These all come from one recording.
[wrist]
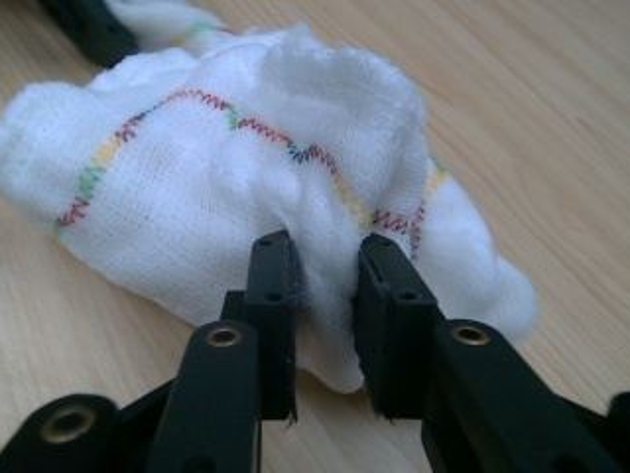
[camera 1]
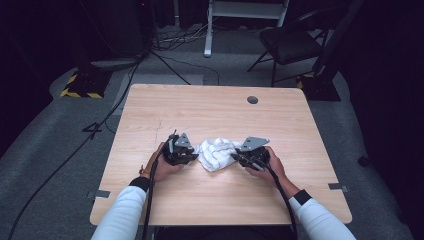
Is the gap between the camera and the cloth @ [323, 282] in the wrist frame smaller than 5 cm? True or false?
false
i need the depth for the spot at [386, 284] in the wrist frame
7.8 cm
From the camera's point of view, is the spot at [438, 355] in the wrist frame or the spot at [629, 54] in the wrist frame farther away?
the spot at [629, 54] in the wrist frame
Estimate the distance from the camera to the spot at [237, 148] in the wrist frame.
10.0 cm
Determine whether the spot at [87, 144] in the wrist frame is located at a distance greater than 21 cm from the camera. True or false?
false
